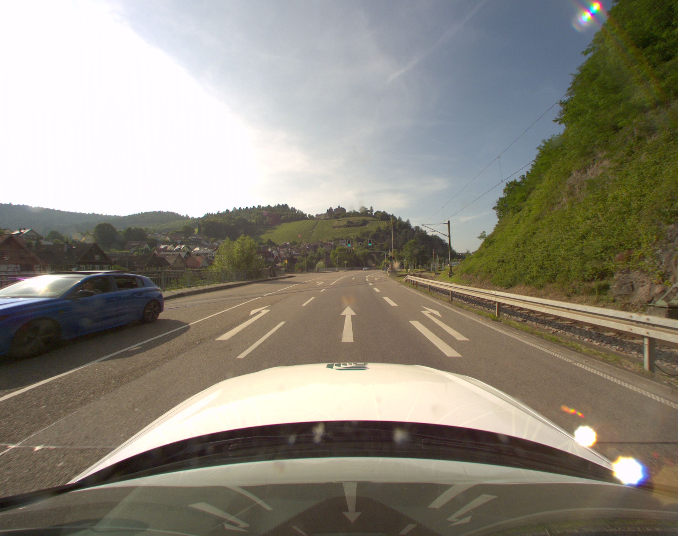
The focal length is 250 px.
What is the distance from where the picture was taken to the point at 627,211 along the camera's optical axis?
1190cm

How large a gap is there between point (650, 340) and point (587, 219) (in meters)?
14.1

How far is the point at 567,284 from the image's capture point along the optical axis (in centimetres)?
1239

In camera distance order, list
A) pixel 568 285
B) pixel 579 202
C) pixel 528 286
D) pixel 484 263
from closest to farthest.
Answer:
pixel 568 285, pixel 528 286, pixel 579 202, pixel 484 263

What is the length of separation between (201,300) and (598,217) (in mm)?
20782

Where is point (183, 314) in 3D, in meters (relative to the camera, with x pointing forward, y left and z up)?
(8.67, 5.49, -1.62)

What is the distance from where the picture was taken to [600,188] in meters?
14.8

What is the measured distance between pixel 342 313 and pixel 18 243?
3206 inches

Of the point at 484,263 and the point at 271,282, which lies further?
the point at 271,282

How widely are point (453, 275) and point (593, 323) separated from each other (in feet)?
98.8

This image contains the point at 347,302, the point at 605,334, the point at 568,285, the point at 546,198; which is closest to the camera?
the point at 605,334

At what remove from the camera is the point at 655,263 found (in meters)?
9.29

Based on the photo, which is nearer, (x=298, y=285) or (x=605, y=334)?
(x=605, y=334)

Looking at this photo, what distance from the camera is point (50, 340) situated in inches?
187

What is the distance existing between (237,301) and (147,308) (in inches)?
203

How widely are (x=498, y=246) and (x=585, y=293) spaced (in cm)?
1796

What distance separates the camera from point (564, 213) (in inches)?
675

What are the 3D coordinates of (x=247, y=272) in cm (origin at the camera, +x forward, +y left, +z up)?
(2659, 1012, -65)

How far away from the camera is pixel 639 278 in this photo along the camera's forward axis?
380 inches

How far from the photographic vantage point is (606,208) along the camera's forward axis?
1339 centimetres

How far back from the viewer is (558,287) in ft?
42.1

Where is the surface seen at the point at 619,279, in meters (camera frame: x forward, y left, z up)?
(10.29, -11.20, -0.54)

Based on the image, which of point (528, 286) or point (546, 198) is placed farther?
point (546, 198)
